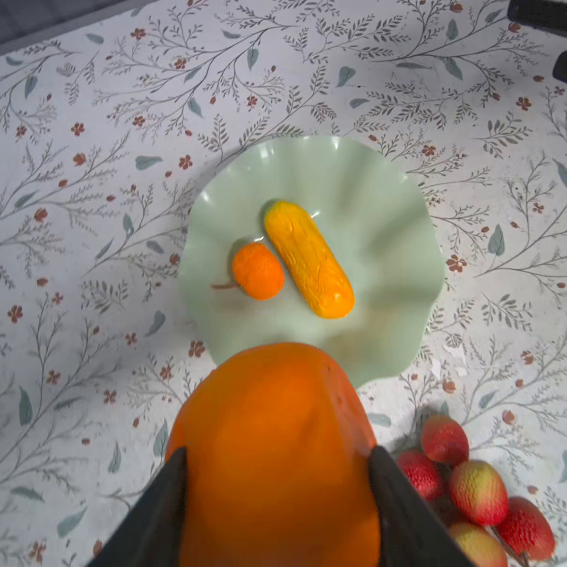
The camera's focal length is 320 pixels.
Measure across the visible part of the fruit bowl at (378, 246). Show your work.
Actual span ~ 22.5 cm
Opposite edges: (186, 234), (444, 279)
Apparent span = sqrt((444 - 186)**2 + (279 - 234)**2) = 262 px
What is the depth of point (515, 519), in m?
0.235
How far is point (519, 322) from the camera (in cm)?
31.4
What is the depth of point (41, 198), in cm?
36.4
